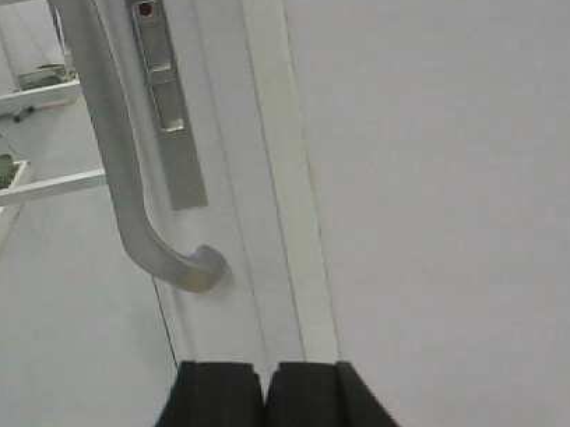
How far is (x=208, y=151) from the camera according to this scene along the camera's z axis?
0.492 m

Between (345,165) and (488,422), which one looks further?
(488,422)

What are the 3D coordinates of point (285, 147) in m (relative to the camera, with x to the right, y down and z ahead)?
(0.001, -0.049, 0.510)

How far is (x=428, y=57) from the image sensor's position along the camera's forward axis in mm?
510

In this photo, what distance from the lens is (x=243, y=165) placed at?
1.644 ft

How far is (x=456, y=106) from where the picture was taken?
52.7 cm

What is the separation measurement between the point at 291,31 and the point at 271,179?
0.346ft

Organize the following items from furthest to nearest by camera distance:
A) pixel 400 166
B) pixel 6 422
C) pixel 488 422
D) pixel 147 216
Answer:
pixel 6 422 > pixel 488 422 > pixel 400 166 > pixel 147 216

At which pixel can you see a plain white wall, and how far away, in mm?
(489, 168), 549 mm

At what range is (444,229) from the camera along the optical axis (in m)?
0.565

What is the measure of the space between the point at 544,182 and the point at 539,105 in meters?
0.063

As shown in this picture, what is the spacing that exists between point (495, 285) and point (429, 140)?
14.6 centimetres

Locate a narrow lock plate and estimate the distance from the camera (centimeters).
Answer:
(161, 71), 46.5 centimeters

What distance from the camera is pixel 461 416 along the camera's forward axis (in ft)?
2.093

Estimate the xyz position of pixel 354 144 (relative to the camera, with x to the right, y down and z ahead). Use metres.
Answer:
(0.052, -0.052, 0.526)

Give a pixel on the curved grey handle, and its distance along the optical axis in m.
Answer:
(119, 168), 0.440 m

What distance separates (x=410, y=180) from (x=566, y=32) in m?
0.152

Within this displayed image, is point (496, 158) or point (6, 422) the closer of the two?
point (496, 158)

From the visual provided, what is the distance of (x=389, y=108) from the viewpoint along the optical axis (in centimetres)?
52.0

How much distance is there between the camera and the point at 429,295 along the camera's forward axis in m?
0.586
